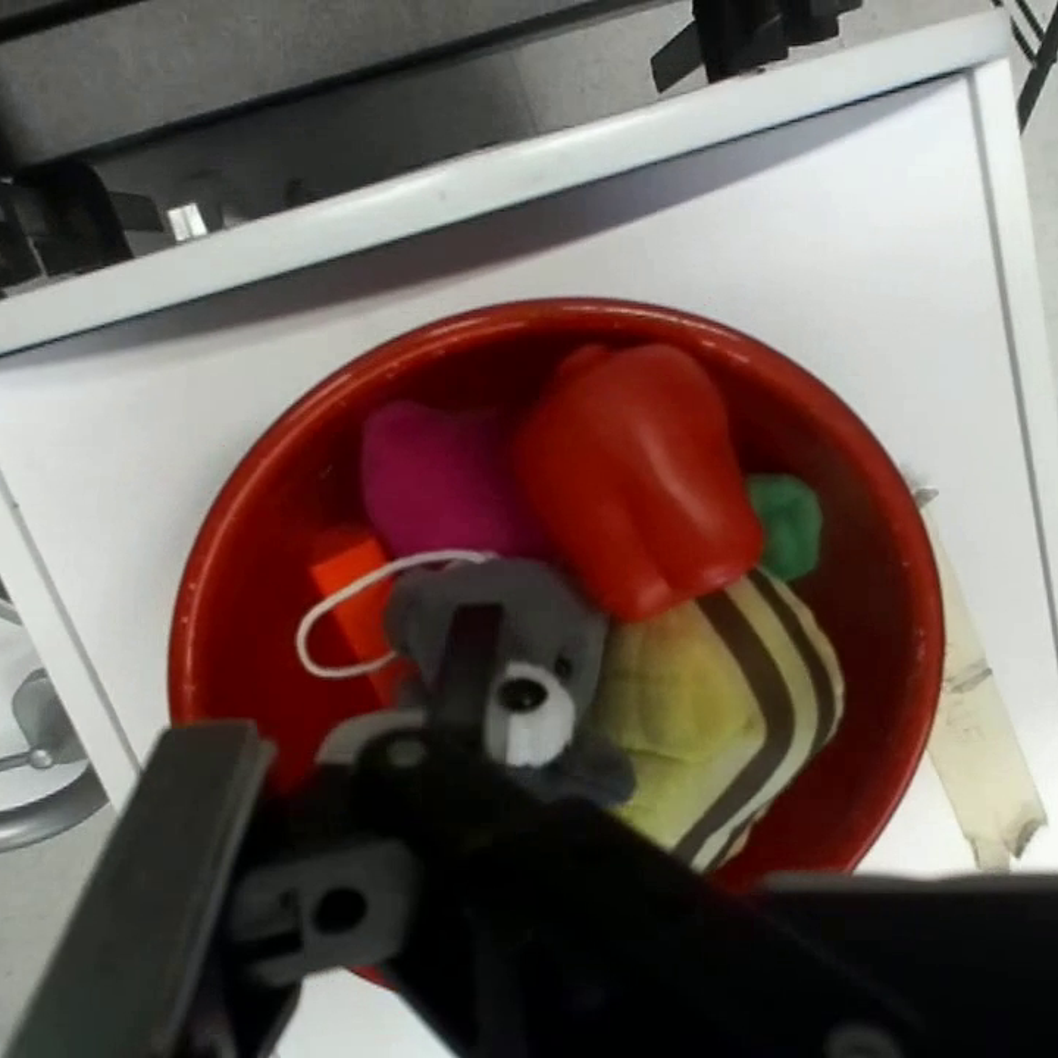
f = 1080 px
> Hey, how wide's the red bell pepper? Round it. Answer in a sentence.
The red bell pepper measures 4 cm across.
> What's the camera depth reading for the red bell pepper? Round it. Answer in a sentence.
The estimated depth of the red bell pepper from the camera is 19 cm.
> Estimate how far from the lens the bowl is. Round it. Answer in a sentence.
In camera coordinates, the bowl has a depth of 23 cm.
